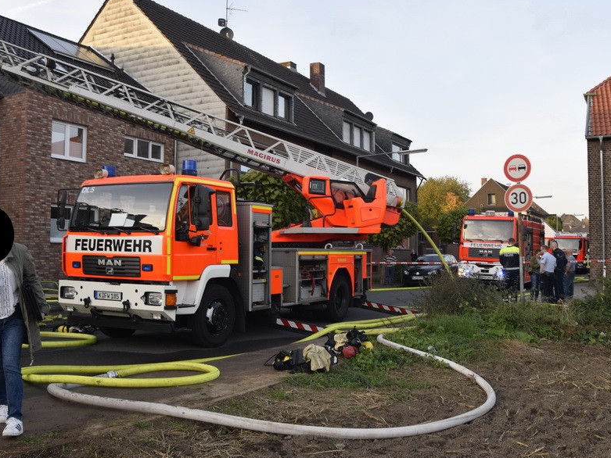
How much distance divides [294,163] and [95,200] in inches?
166

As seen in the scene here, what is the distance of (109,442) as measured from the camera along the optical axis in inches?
163

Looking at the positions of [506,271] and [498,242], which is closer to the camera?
[506,271]

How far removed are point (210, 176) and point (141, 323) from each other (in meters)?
16.6

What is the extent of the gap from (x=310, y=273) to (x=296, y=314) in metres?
1.99

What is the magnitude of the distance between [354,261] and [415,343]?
5.07 meters

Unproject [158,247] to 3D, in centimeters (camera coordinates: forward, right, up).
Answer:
(814, -185, -23)

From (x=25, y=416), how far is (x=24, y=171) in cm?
1520

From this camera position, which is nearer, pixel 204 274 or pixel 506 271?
pixel 204 274

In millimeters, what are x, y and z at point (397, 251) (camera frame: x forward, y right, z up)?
(36993, 5237, -1277)

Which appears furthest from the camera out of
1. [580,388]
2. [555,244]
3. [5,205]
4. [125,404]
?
[5,205]

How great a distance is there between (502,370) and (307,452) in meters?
3.46

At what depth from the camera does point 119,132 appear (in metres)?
21.6

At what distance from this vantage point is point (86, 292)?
8.55 metres

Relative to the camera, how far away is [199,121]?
37.1 feet

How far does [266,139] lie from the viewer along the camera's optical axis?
11.9 m

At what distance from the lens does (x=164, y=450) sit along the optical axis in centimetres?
401

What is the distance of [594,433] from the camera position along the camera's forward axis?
15.1ft

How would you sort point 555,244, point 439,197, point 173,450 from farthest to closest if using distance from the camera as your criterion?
point 439,197, point 555,244, point 173,450

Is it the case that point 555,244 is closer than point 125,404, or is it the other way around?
point 125,404

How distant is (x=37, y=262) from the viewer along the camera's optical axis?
19.0 metres

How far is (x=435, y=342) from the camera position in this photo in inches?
306

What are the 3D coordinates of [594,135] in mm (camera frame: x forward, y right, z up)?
(26465, 11829, 3820)
